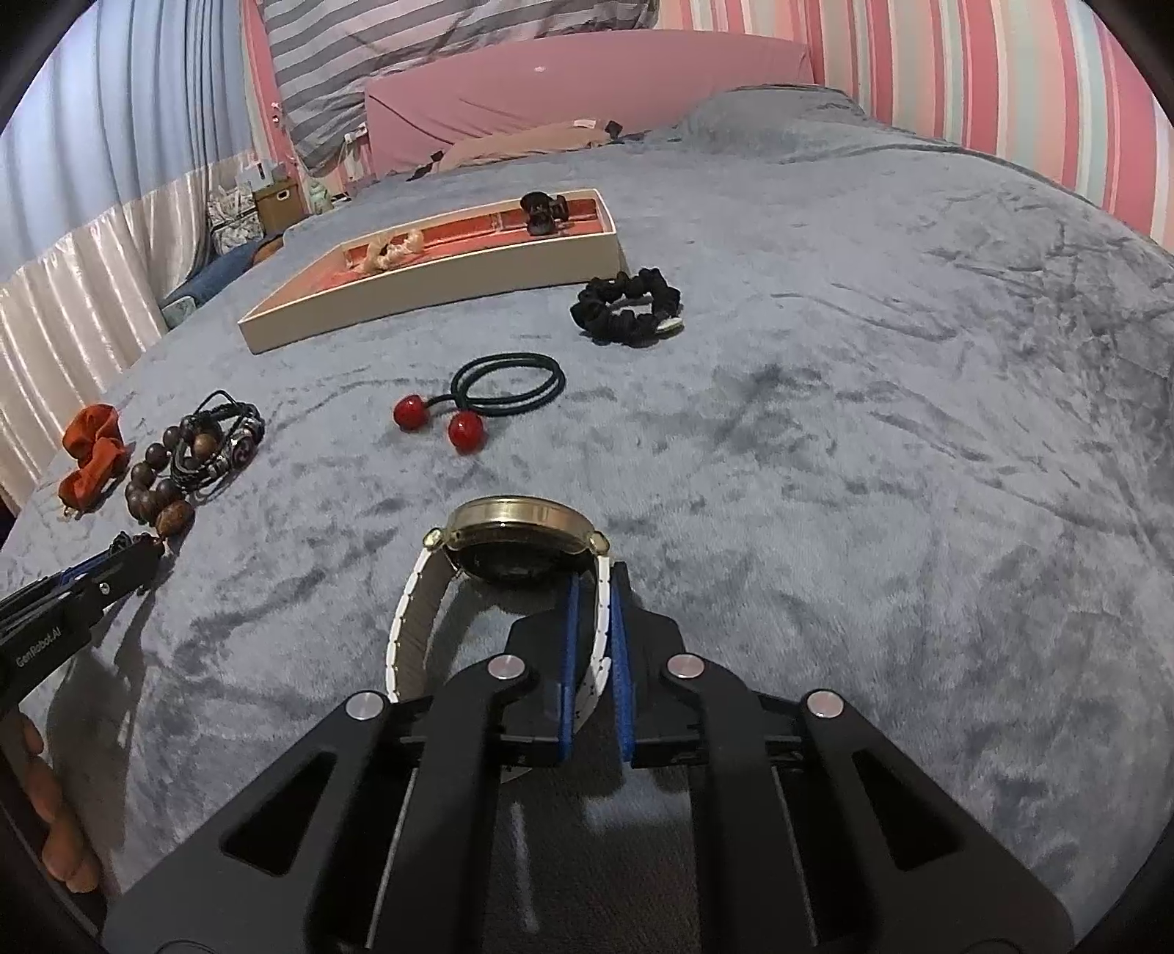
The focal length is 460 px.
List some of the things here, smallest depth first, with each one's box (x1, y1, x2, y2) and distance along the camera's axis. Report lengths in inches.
red cherry hair tie: [393, 352, 566, 454], 7.2 in
black braided bracelet: [570, 269, 681, 344], 9.5 in
brown storage box: [238, 189, 625, 354], 11.3 in
brown storage box: [253, 180, 307, 235], 62.9 in

